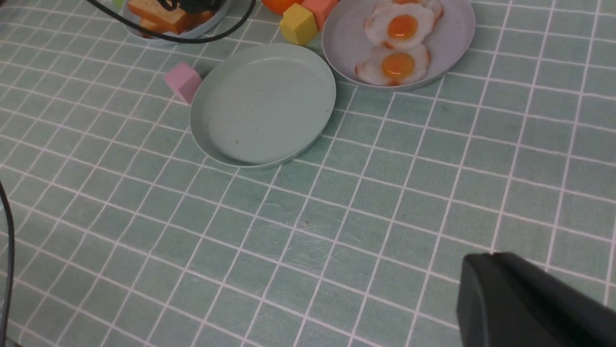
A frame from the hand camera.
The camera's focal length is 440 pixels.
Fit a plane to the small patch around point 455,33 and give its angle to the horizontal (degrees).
roughly 13 deg

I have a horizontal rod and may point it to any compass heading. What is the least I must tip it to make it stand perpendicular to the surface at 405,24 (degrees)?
roughly 87 deg

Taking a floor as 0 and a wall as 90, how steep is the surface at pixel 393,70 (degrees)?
roughly 6 deg

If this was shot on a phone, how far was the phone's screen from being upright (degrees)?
roughly 57 deg

